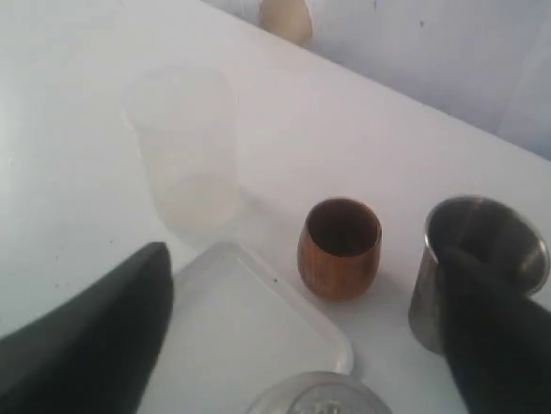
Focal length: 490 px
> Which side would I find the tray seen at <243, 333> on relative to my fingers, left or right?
left
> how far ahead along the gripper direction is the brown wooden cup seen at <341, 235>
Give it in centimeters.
29
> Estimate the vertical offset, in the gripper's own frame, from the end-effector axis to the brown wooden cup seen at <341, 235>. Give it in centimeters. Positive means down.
14
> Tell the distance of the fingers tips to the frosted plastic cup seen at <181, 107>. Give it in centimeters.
38
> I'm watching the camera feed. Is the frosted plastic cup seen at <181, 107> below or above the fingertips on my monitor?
Above.
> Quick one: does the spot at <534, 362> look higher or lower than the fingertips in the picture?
Lower.
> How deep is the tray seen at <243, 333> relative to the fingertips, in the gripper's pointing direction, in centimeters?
24
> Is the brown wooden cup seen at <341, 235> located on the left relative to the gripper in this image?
No.
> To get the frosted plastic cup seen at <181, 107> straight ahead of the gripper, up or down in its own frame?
down
